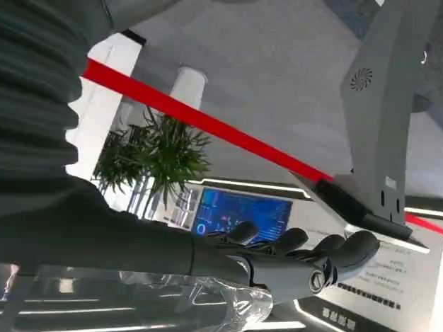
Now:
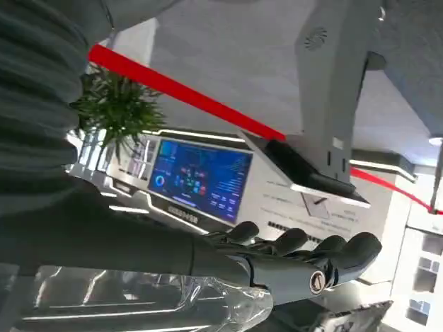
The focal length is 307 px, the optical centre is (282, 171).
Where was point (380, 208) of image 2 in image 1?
[431, 257]
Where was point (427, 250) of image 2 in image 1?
out of view
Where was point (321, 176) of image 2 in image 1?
[375, 217]
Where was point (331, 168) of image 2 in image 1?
[385, 208]
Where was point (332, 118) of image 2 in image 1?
[383, 156]
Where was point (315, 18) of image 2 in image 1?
[360, 60]
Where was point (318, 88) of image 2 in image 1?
[366, 127]
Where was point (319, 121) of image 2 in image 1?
[370, 159]
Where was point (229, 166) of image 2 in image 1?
[269, 214]
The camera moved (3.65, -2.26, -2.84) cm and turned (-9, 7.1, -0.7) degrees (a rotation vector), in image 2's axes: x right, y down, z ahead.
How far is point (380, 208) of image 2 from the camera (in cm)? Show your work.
Match in image 1: (431, 257)
Lens distortion: small
Corrected for the turn = (431, 257) rotated by (9, -7.1, 0.7) degrees = (382, 205)
Disparity in y = 205 − 208 = -3 px, too small to triangulate
Estimated depth ≈ 484.9 cm
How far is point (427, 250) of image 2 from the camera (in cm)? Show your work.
Match in image 1: out of view, so can't triangulate
Estimated depth ≈ 518.0 cm
